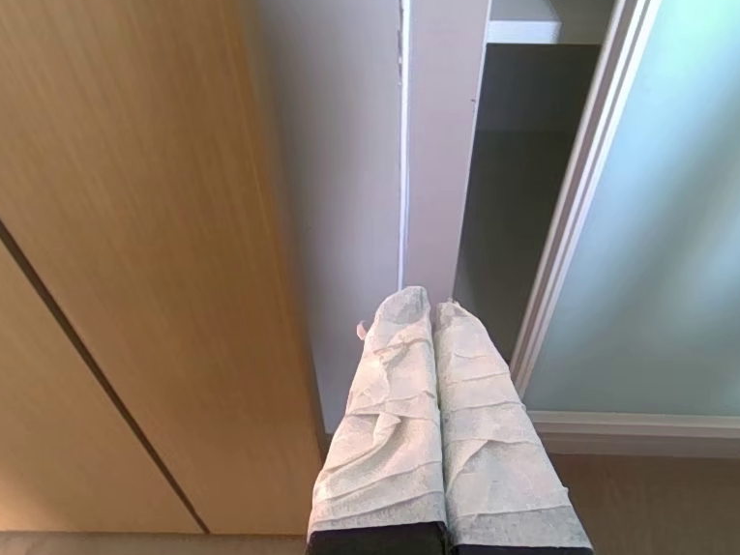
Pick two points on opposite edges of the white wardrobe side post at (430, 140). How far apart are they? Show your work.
Actual size ≈ 4.7 cm
Edges: (406, 139), (472, 144)
Size in pixels = sqrt((472 - 406)^2 + (144 - 139)^2) = 66 px
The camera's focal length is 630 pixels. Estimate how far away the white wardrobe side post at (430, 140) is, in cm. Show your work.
Distance = focal length * actual size / size in pixels = 630 * 4.7 / 66 = 44.9 cm
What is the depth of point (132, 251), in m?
0.35
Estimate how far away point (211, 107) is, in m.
0.28
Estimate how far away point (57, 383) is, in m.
0.46
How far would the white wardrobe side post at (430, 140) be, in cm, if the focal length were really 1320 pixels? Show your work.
Distance = focal length * actual size / size in pixels = 1320 * 4.7 / 66 = 94.0 cm
